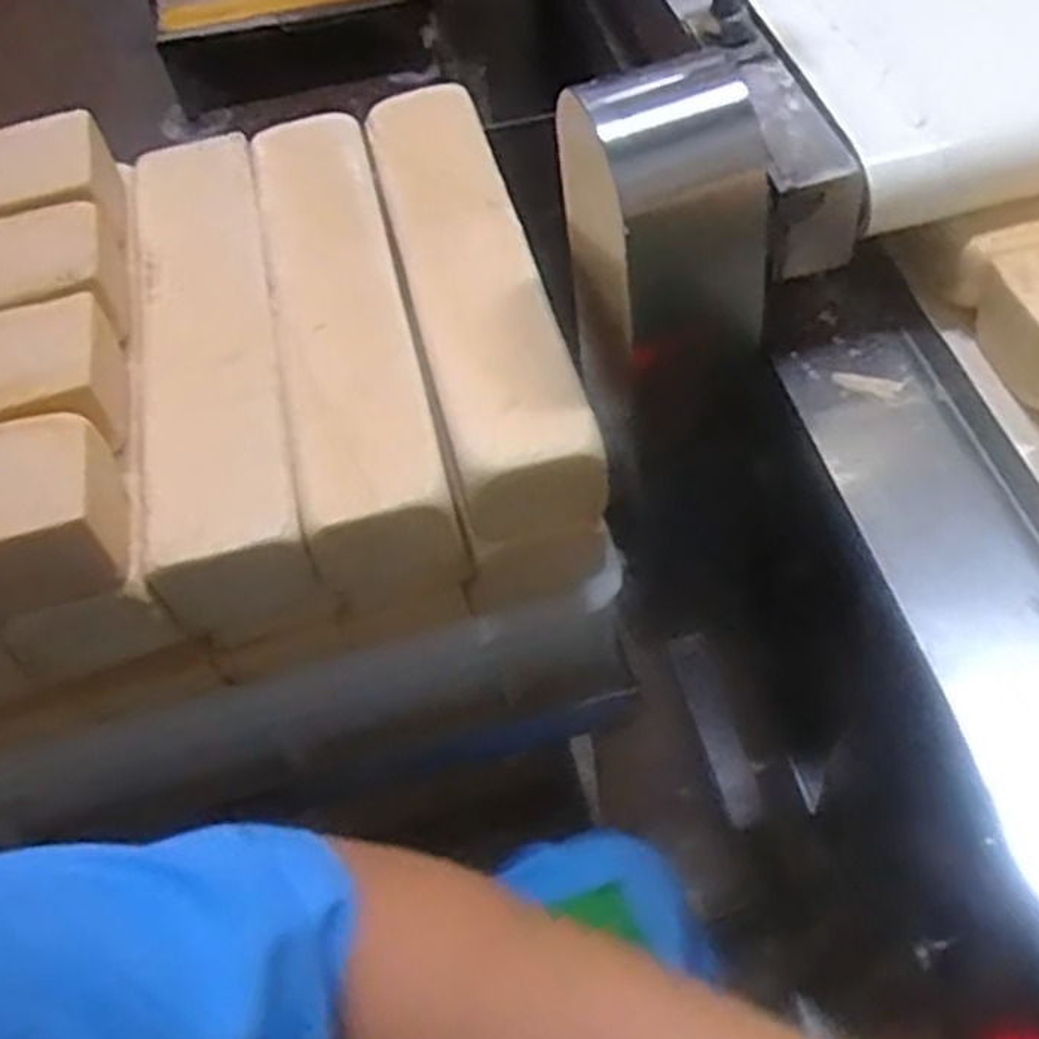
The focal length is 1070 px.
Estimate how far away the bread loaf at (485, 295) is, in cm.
66.9
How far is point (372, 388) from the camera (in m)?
0.629
